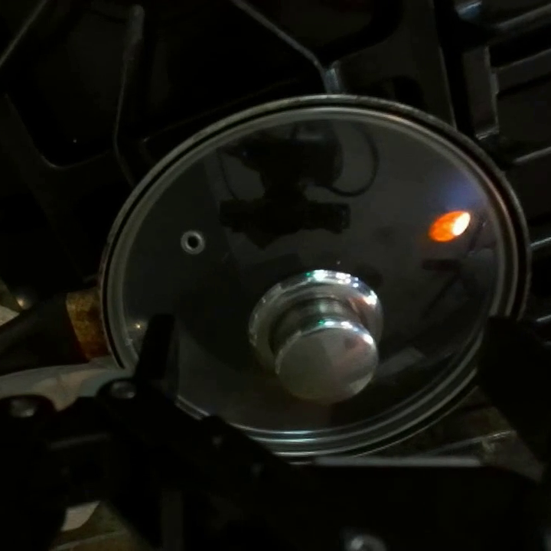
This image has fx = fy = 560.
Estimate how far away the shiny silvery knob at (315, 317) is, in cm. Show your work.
Real size ≈ 5.7 cm
Endpoints: (308, 400), (320, 270)
Size in the image = √((320 - 308)² + (400 - 270)²) = 131 px
Depth = focal length × real size / size in the image = 560 × 5.7 / 131 = 24.4 cm
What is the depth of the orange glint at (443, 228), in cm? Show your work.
Real size ≈ 1.9 cm
Endpoints: (429, 236), (470, 215)
Size in the image = √((470 - 429)² + (236 - 215)²) = 46 px
Depth = focal length × real size / size in the image = 560 × 1.9 / 46 = 23.1 cm
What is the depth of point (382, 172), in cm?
23.4
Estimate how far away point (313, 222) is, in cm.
24.4
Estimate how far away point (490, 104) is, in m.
0.28
